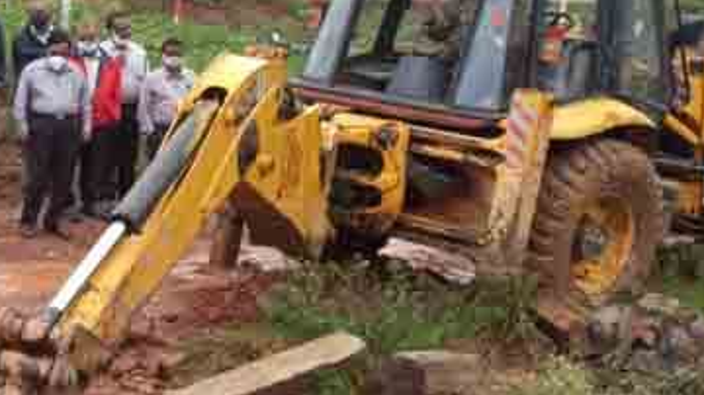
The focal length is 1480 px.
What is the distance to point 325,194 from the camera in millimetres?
7251

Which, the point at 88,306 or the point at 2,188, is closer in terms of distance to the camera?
the point at 88,306

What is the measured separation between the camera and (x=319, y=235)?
7.27 meters

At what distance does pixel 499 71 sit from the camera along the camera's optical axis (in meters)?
8.04

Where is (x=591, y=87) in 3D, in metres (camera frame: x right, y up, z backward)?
(1.39, 0.64, -8.71)

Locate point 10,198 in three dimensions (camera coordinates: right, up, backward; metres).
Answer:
(-2.88, -0.01, -12.31)

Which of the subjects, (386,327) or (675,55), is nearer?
(386,327)

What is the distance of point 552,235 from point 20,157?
20.9ft

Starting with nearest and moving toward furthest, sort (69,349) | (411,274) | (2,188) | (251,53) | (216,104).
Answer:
1. (69,349)
2. (216,104)
3. (251,53)
4. (411,274)
5. (2,188)

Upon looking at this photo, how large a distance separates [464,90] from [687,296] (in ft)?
9.35

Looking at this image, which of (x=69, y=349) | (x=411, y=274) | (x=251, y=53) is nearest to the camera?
(x=69, y=349)

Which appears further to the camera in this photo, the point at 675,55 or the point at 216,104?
the point at 675,55

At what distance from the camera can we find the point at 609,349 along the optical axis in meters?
8.05

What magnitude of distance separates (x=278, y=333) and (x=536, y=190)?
5.12 ft

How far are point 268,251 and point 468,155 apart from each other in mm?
3119

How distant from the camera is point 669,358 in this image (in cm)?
805

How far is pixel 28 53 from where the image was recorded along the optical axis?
471 inches

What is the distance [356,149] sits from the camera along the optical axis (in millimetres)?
7957

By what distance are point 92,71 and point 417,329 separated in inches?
187

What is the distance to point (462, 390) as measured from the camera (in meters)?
6.72

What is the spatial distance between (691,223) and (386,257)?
247 centimetres

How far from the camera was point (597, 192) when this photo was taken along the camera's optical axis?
838 cm

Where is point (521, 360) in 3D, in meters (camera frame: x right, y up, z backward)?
(0.90, -0.87, -7.94)
